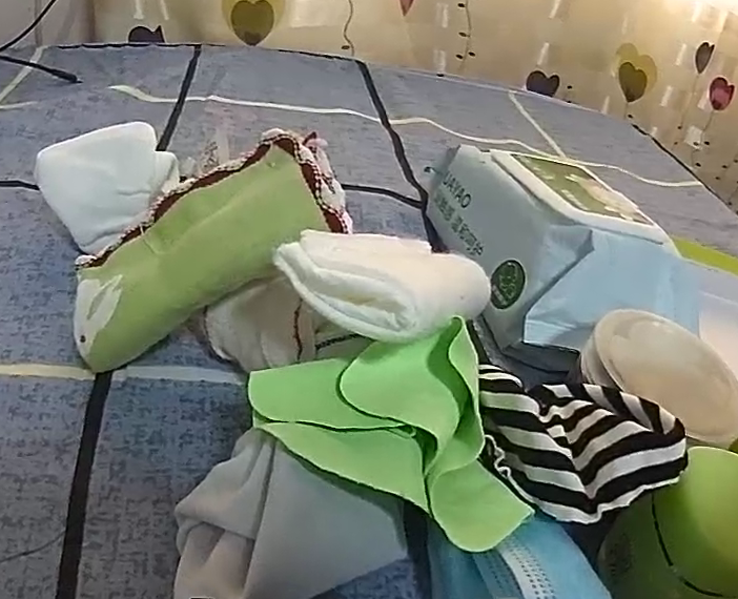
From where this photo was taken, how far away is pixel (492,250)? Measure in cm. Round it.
32 cm
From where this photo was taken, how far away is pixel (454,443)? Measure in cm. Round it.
18 cm
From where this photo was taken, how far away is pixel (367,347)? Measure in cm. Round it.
21 cm
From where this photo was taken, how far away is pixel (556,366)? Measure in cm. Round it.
28 cm
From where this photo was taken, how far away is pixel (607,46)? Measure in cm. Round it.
75 cm
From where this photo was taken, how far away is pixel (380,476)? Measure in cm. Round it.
16 cm
